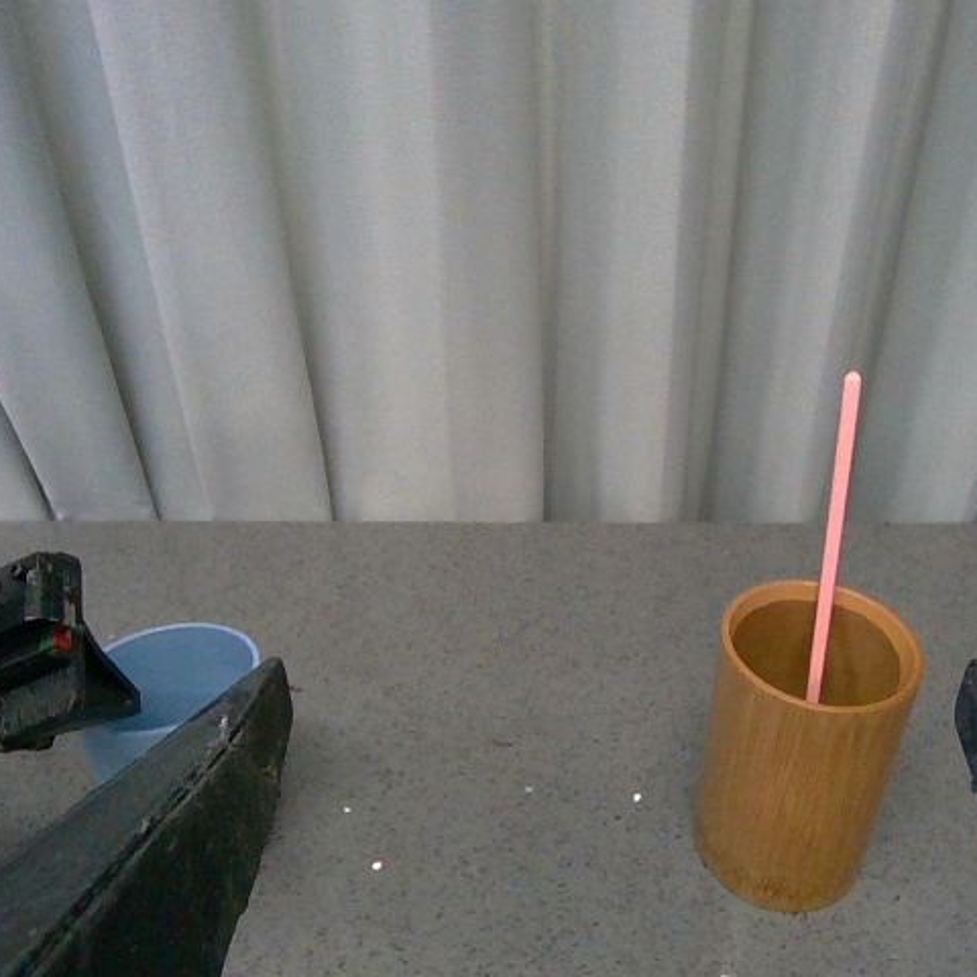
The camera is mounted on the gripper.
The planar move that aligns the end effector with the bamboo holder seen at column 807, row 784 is 9.8 cm to the right and 19.2 cm down.
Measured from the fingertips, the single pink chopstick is 28.2 cm away.
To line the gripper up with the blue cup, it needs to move 18.3 cm to the left.
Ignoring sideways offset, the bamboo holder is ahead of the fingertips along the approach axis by 14.7 cm.
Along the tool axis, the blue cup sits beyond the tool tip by 20.7 cm.
